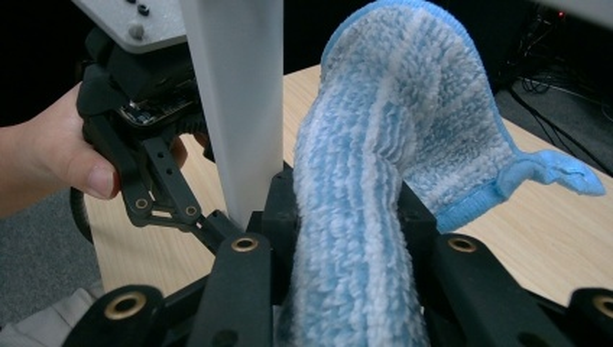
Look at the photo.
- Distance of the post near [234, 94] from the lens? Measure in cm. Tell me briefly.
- The post near [234, 94] is at a depth of 11.5 cm.
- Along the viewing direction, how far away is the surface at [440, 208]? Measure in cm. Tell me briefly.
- The distance from the camera to the surface at [440, 208] is 12.0 cm.
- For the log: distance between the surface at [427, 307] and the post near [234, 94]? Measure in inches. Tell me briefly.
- The surface at [427, 307] and the post near [234, 94] sit about 3.6 in from each other.
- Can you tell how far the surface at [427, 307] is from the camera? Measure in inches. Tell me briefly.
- The camera is separated from the surface at [427, 307] by 2.8 in.
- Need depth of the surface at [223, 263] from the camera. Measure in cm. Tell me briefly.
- The surface at [223, 263] appears at a camera distance of 6.4 cm.
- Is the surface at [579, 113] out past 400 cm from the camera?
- No.
